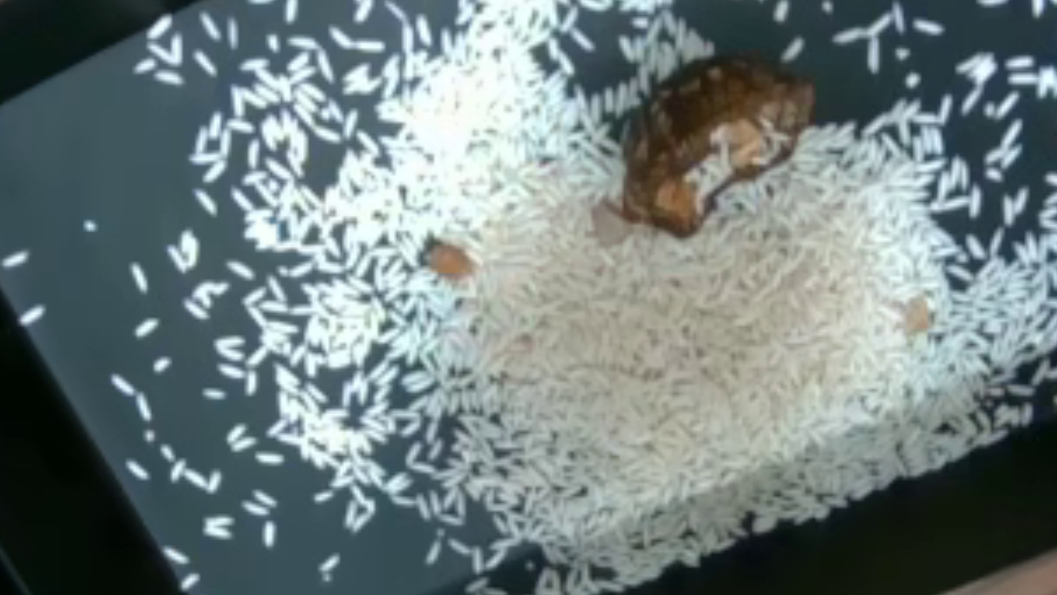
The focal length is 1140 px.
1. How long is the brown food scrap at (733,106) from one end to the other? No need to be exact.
42 mm.
